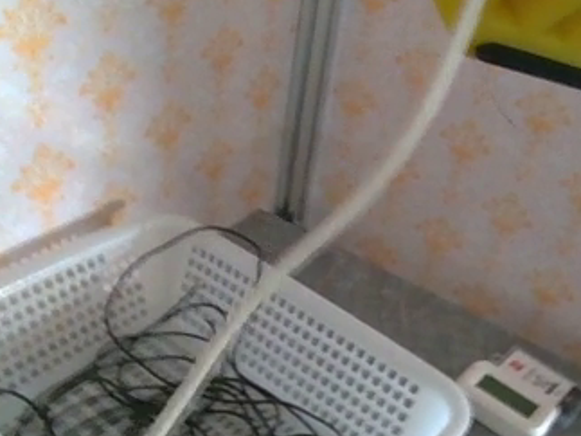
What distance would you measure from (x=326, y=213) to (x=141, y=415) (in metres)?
0.417

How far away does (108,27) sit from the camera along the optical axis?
23.08 inches

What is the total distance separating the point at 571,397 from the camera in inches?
25.91

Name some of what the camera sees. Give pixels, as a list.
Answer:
- single white cable (425, 119)

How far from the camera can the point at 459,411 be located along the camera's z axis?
1.641ft

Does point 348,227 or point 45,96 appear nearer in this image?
point 45,96

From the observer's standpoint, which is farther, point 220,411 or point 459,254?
point 459,254

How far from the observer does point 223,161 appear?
2.615ft

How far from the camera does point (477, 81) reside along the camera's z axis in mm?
726

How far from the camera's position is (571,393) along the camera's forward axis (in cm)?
66.0

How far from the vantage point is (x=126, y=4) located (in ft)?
1.942

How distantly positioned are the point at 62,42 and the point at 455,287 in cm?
51.7

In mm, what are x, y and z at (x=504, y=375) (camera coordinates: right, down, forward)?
(203, 149, 651)

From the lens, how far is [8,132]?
551 millimetres

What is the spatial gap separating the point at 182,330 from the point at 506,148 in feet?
1.245

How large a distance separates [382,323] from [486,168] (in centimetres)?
20.3

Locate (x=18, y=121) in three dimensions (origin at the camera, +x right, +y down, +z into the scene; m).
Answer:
(-0.204, -0.072, 0.554)

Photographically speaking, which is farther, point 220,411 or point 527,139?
point 527,139
